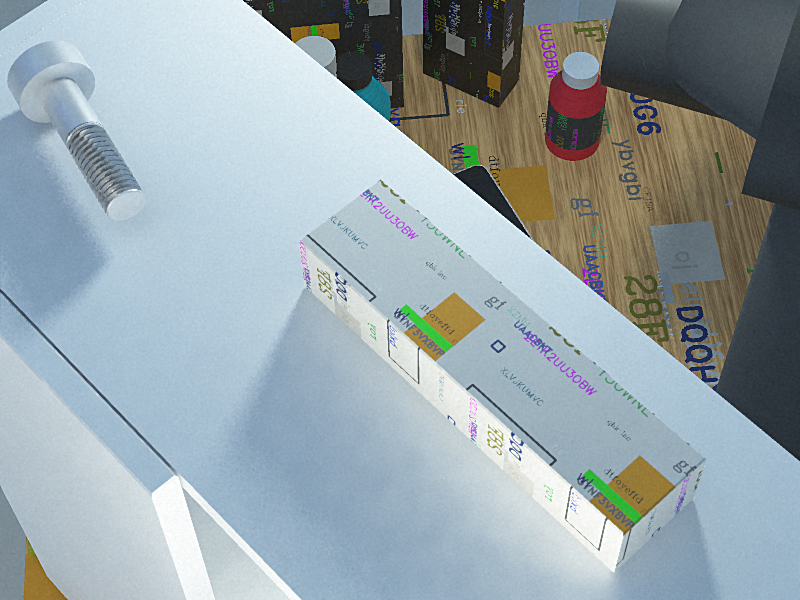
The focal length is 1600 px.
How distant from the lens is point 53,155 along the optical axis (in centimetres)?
76.3

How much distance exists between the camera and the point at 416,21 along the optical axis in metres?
2.538

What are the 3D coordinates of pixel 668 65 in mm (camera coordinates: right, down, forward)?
(170, -148, 1010)

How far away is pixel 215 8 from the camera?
0.811m

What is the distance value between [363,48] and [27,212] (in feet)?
2.169

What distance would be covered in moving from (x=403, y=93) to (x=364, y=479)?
2.618 ft

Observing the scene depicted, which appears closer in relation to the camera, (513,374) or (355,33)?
(513,374)

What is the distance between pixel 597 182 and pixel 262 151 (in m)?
0.674

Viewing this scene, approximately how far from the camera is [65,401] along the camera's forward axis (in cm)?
69.1

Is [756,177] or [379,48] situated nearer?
[756,177]

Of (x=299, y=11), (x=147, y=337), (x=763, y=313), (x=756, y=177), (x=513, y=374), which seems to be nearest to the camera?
(x=513, y=374)

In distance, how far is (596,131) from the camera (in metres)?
1.382

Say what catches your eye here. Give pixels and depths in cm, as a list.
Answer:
- bottle [575,108]: 134.6 cm

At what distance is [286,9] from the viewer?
1.316 m

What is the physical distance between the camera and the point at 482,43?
137.9 centimetres

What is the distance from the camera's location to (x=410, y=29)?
99.56 inches

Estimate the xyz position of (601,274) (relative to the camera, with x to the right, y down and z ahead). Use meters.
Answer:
(0.169, -0.021, 1.340)

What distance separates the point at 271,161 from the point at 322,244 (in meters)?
0.087
